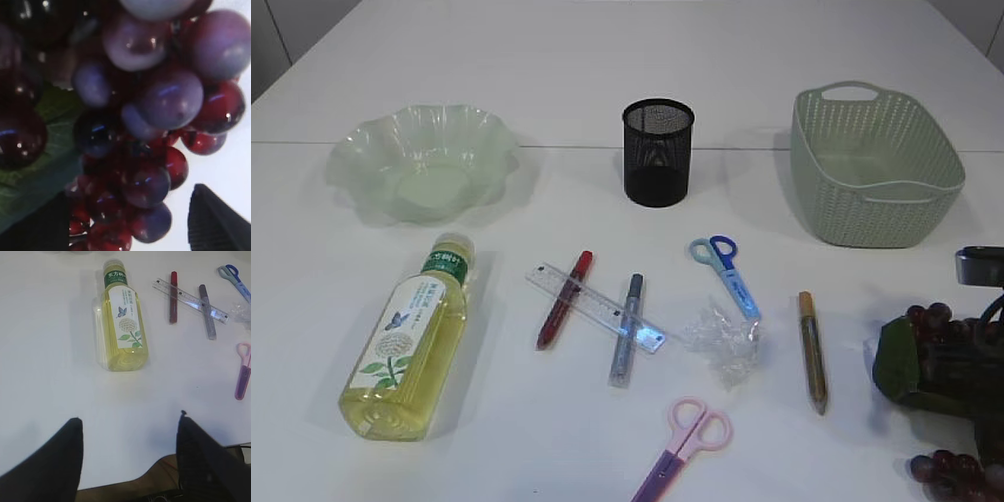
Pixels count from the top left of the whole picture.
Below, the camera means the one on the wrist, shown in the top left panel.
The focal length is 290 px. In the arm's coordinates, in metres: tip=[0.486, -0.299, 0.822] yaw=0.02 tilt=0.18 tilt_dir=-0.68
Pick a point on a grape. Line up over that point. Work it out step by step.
Grape: at (135, 119)
Spot straight below the gripper: (127, 193)
Gap right in the image ≈ 0.003 m
Gap up in the image ≈ 0.036 m
Image right, in the arm's axes = (cos(yaw), sin(yaw)) = (cos(0.02), sin(0.02)) = (1.000, 0.020)
Image up, in the arm's axes = (-sin(yaw), cos(yaw)) = (-0.020, 1.000)
Move = gap right × image right + gap up × image up = 0.003 × (1.000, 0.020) + 0.036 × (-0.020, 1.000) = (0.002, 0.036) m
Target = tip + move = (0.486, -0.299) + (0.002, 0.036) = (0.488, -0.263) m
Distance to move = √(0.002² + 0.036²) = 0.036 m
Lined up to begin with (within 0.02 m)? 0.036 ≥ 0.02, so no
